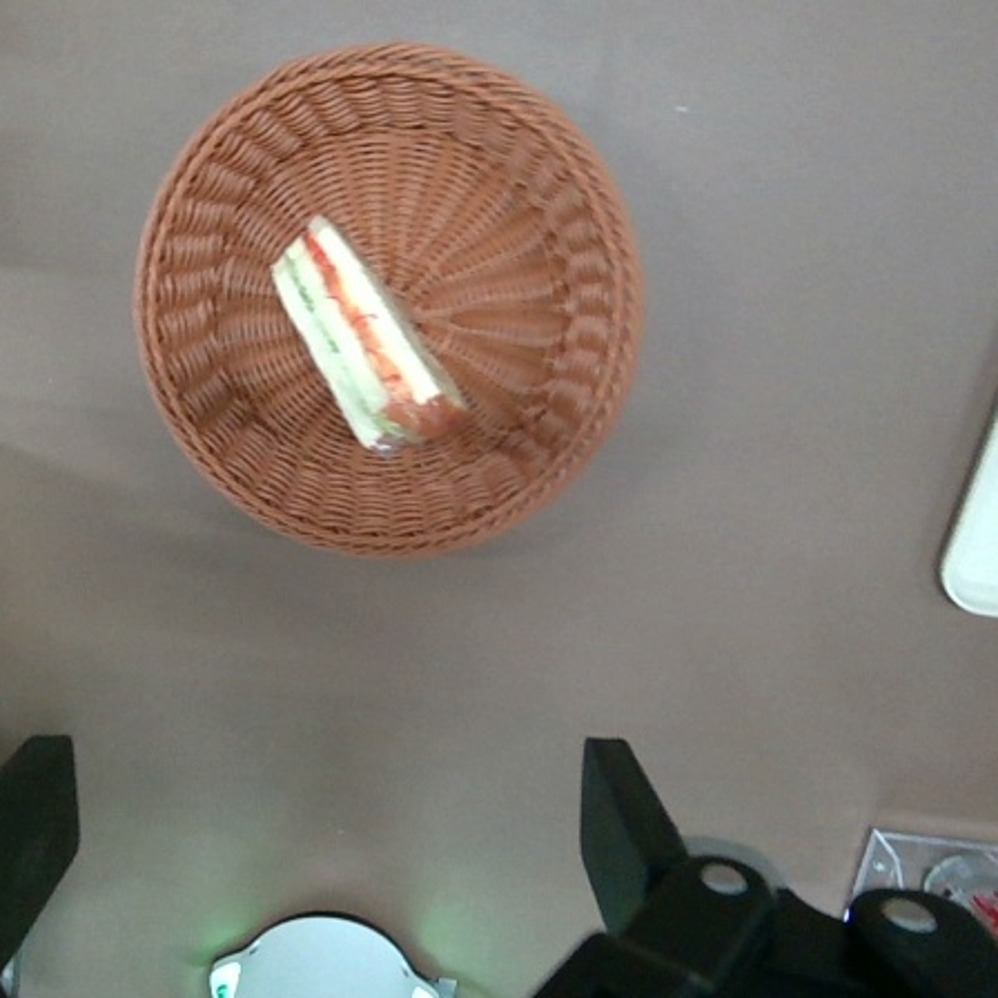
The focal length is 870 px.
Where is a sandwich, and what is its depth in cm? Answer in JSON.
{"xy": [364, 333], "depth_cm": 46.4}
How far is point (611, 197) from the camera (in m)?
0.47
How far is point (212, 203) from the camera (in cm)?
51.0
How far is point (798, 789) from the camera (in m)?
0.64
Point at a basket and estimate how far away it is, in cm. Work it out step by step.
Position in the image: (239, 464)
Edges: (339, 51), (438, 549)
Size in pixels = √((438 − 339)² + (549 − 51)²) = 508 px
Actual size ≈ 29.1 cm
Depth = focal length × actual size / size in pixels = 870 × 29.1 / 508 = 49.8 cm
